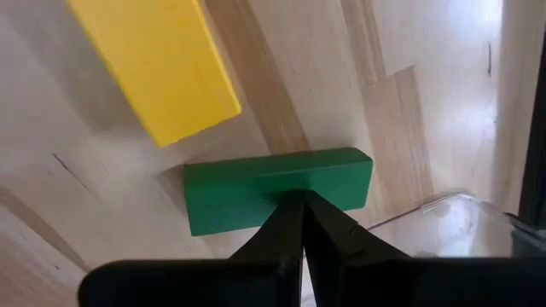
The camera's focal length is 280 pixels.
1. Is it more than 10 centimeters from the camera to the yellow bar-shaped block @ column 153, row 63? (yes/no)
No
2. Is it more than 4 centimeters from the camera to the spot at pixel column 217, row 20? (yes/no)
Yes
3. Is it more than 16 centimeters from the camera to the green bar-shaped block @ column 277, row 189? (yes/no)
No
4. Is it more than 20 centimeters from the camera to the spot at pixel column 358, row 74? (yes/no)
No
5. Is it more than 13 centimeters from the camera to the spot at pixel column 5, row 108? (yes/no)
No
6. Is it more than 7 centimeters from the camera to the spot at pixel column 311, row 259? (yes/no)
Yes
